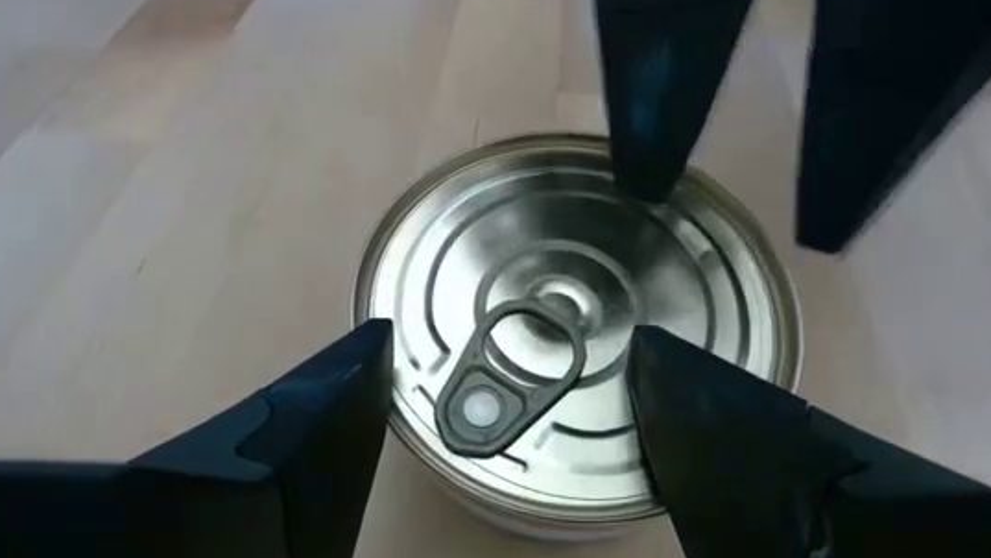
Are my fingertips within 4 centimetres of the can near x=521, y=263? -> yes
